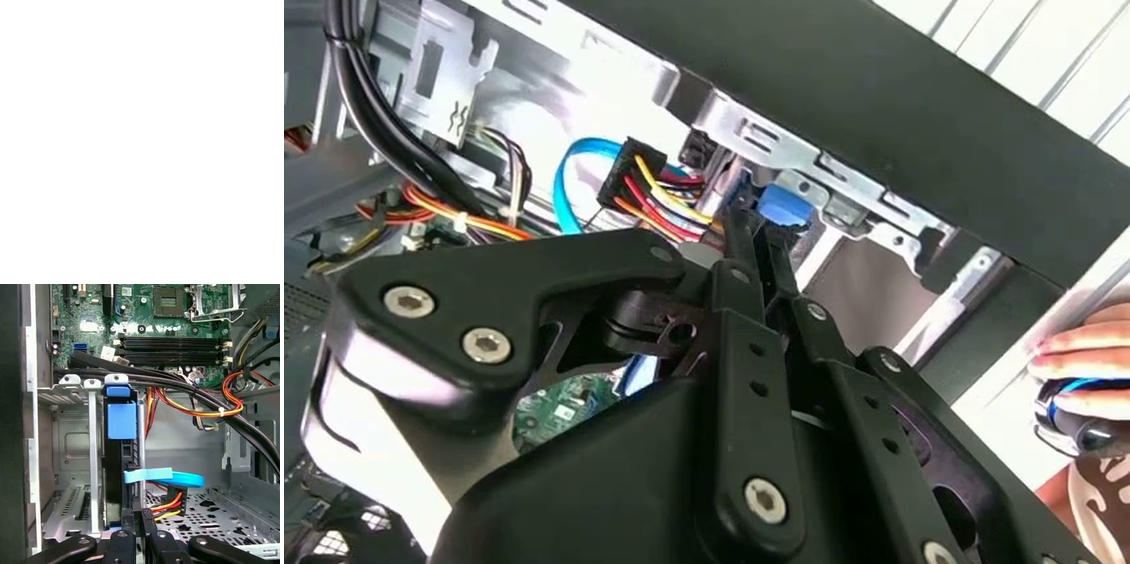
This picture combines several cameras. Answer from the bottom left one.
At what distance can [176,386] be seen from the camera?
262 mm

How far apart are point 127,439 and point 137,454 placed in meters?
0.016

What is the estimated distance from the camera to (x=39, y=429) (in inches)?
9.72

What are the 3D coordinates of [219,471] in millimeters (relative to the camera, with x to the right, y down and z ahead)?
(119, 71, 353)

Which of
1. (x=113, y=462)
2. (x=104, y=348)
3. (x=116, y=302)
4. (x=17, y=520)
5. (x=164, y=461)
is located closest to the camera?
(x=17, y=520)

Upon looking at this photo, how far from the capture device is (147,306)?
31.8 cm

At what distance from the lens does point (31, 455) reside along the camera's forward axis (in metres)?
0.154

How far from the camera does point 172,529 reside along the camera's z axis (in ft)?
0.724

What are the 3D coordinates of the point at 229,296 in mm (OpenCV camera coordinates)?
(124, -177, 326)

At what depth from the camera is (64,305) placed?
300mm

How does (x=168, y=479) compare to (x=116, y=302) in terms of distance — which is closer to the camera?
(x=168, y=479)

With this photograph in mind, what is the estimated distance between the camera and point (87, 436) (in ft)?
1.049

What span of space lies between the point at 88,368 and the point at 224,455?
7.60 inches

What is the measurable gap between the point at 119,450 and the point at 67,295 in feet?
0.785

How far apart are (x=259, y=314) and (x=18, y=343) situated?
0.305 metres

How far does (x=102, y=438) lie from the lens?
179 millimetres

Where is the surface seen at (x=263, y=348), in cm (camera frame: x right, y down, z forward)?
(16.7, -10.1, 32.2)

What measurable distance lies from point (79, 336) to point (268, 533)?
304mm

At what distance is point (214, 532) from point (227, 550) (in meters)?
0.129

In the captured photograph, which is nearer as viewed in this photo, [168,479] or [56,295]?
[168,479]

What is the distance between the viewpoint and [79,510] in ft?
0.721

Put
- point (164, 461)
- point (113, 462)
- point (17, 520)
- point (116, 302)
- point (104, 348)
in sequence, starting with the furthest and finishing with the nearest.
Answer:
point (164, 461) > point (116, 302) > point (104, 348) > point (113, 462) > point (17, 520)

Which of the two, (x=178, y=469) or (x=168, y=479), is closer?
(x=168, y=479)
